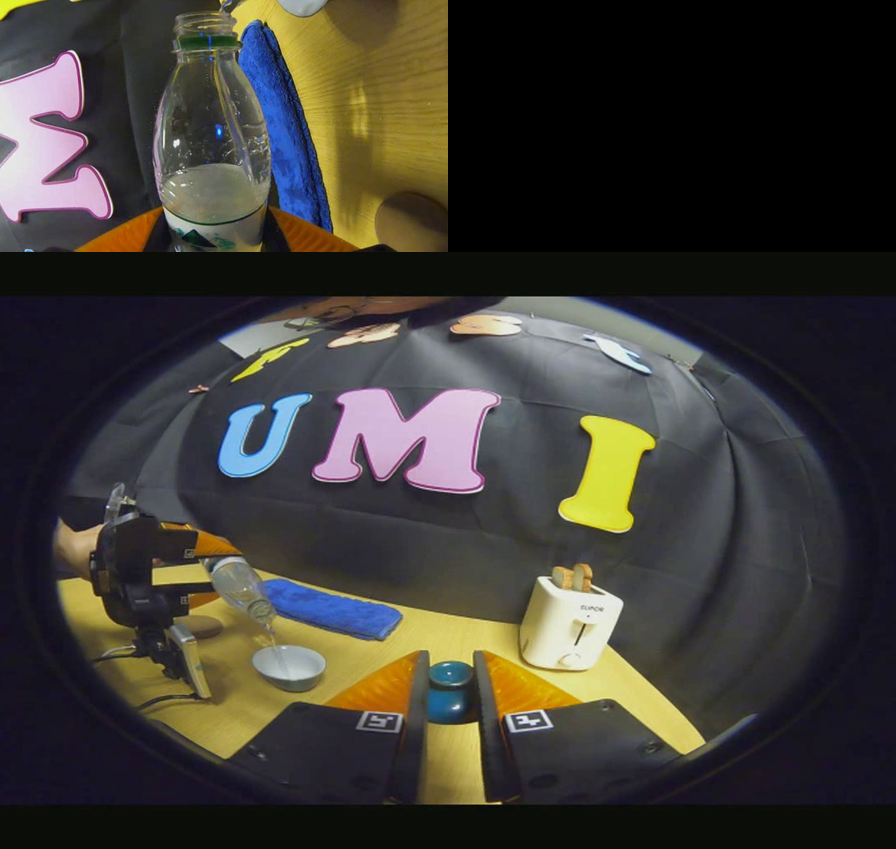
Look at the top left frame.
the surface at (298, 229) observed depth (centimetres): 10.5
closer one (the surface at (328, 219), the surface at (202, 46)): surface at (202, 46)
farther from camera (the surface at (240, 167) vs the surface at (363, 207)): surface at (363, 207)
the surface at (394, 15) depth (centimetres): 9.3
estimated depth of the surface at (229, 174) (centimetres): 9.6
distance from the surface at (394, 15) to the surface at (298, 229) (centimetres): 14.5
